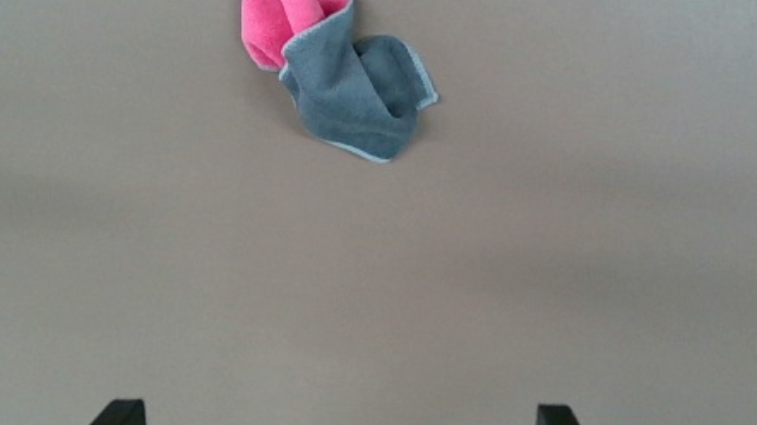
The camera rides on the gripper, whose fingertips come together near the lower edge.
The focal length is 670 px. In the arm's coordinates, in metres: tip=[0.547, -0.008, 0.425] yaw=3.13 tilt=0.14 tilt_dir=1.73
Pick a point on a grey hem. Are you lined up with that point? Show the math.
Grey hem: pixel (358, 146)
Spot straight below the gripper: (361, 129)
Error right in the image ≈ -0.003 m
Error up in the image ≈ -0.022 m
Image right, in the arm's axes = (cos(yaw), sin(yaw)) = (cos(3.13), sin(3.13)) = (-1.000, 0.012)
Image up, in the arm's axes = (-sin(yaw), cos(yaw)) = (-0.012, -1.000)
Move = error right · image right + error up · image up = -0.003 · (-1.000, 0.012) + (-0.022) · (-0.012, -1.000) = (0.003, 0.022) m
Goal = tip + move = (0.547, -0.008) + (0.003, 0.022) = (0.550, 0.014) m
Distance to move = √(0.003² + 0.022²) = 0.022 m
Lined up (within 0.02 m)? 0.022 ≥ 0.02, so no
